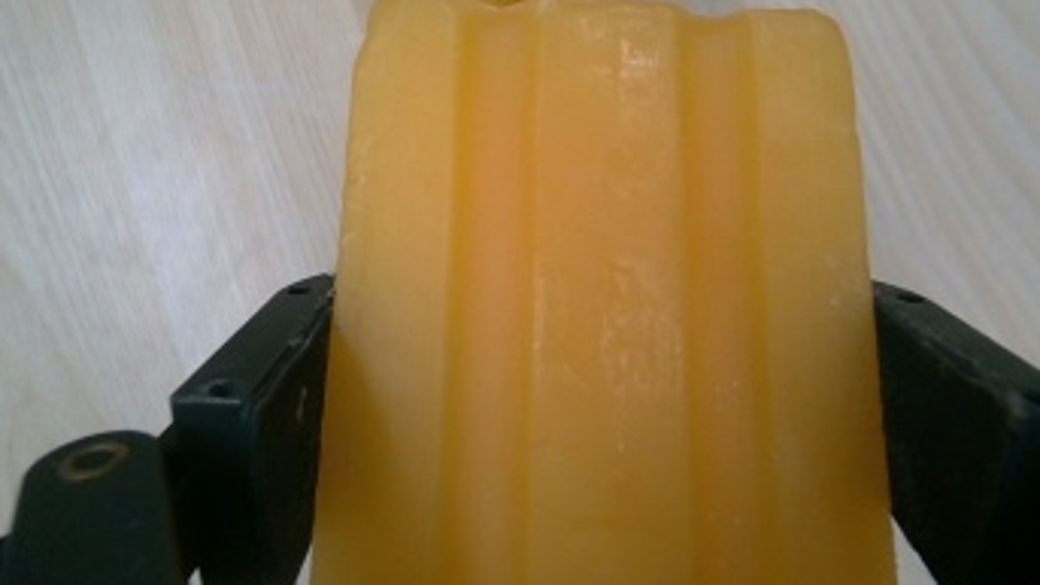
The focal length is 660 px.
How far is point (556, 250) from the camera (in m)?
0.081
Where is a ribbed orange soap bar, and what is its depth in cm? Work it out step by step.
Pixel: (604, 447)
Edges: (338, 310), (868, 310)
Apparent size = 868 - 338 = 530 px
Real size ≈ 6.6 cm
Distance = focal length · real size / apparent size = 660 · 6.6 / 530 = 8.2 cm
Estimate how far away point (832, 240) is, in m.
0.083
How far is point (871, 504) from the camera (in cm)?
7.7
